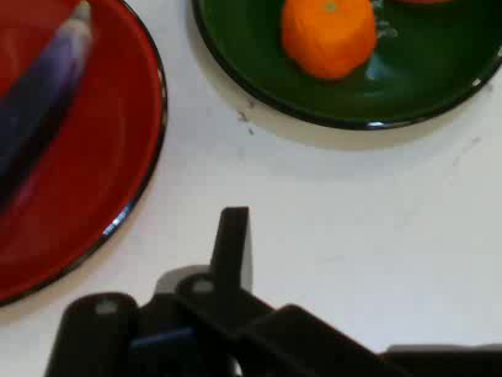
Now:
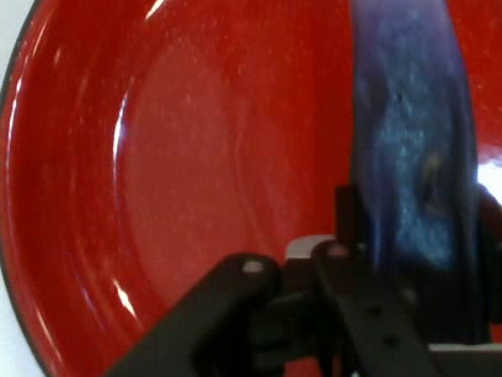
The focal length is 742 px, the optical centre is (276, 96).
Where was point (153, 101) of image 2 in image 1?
out of view
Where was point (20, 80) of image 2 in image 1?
out of view
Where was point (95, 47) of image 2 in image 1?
out of view
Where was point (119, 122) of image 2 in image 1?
out of view
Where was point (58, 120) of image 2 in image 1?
out of view
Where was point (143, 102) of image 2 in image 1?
out of view
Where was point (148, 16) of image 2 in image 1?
out of view
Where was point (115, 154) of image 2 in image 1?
out of view
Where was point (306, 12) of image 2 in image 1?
out of view
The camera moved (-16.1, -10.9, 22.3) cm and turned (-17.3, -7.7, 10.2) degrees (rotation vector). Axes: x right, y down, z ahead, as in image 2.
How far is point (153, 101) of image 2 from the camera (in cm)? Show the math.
In image 1: out of view, so can't triangulate
Depth ≈ 27.8 cm
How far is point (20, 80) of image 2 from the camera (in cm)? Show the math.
In image 1: out of view, so can't triangulate
Depth ≈ 25.7 cm
